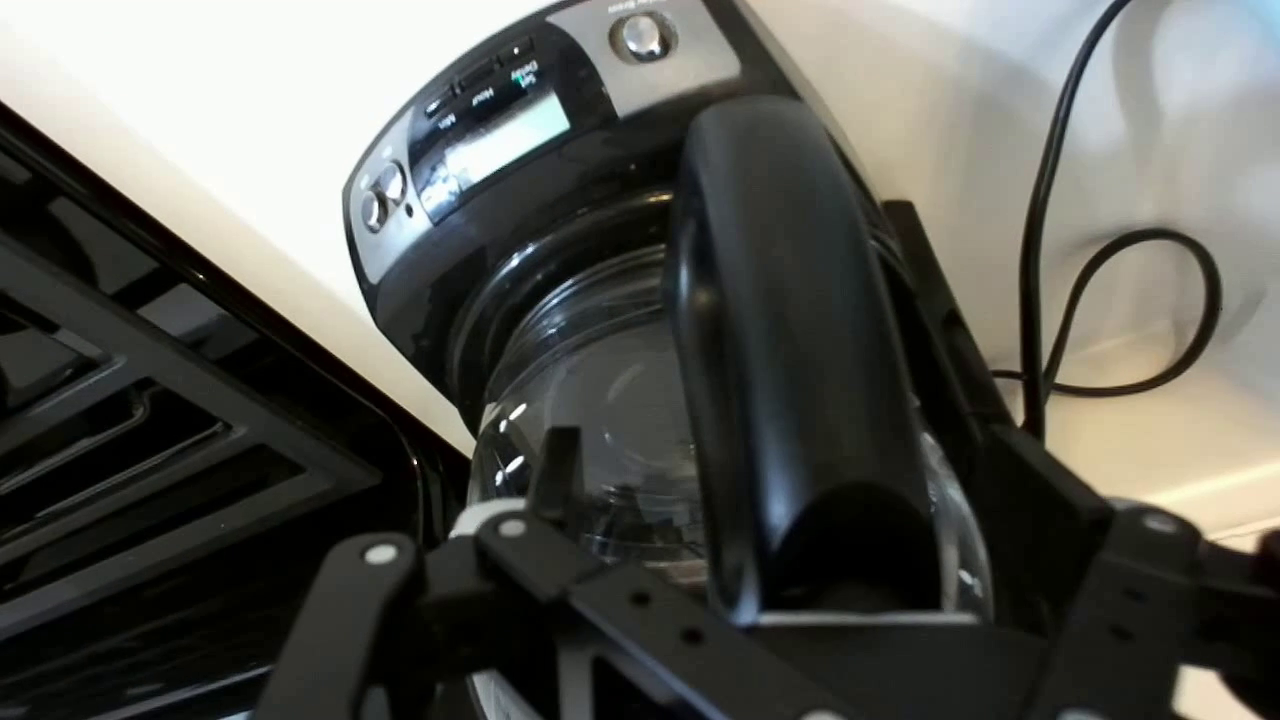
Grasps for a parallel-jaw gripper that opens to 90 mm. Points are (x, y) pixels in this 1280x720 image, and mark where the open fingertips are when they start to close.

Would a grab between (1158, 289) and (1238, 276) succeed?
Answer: Yes

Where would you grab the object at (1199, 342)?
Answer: [[1153, 295], [1227, 288]]

